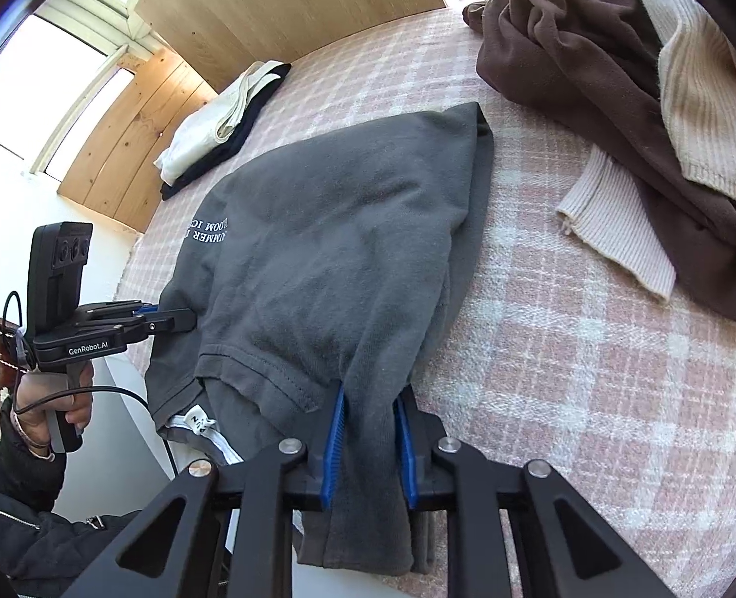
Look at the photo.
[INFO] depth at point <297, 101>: 31.6 cm.
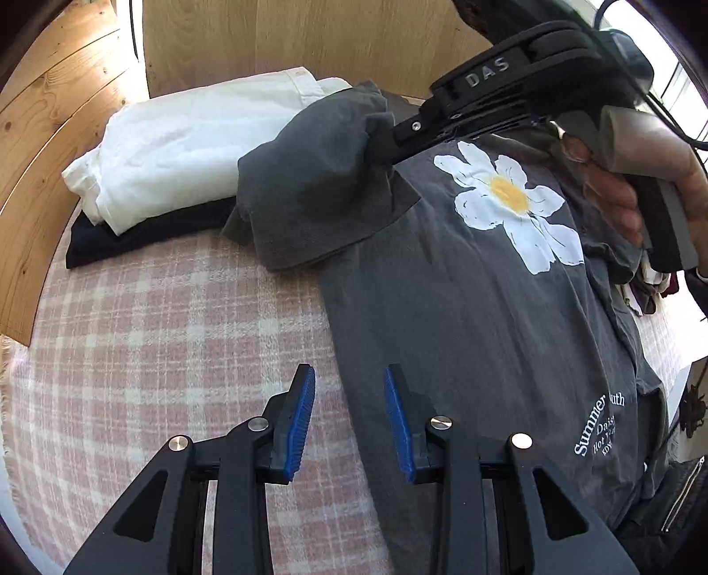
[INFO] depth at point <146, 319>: 14.2 cm.
